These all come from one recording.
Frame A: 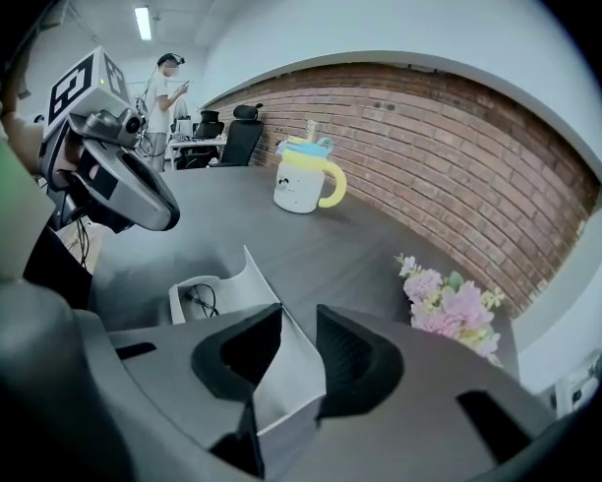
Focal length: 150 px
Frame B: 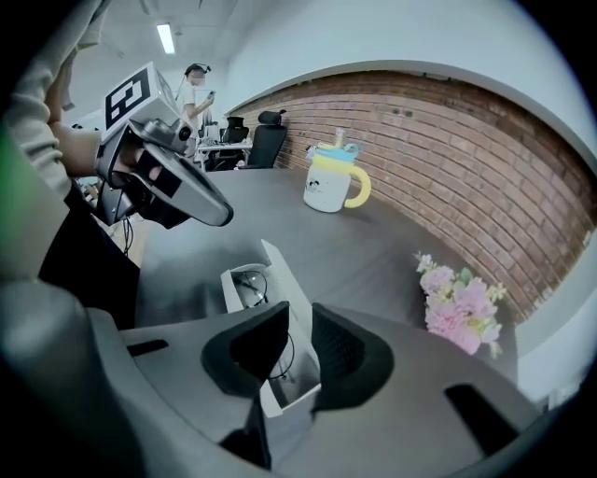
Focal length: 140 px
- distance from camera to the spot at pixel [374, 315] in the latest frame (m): 0.167
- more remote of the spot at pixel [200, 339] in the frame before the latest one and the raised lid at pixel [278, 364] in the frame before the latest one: raised lid at pixel [278, 364] in the frame before the latest one
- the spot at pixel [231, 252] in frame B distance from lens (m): 0.213
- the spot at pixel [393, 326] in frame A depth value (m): 0.069
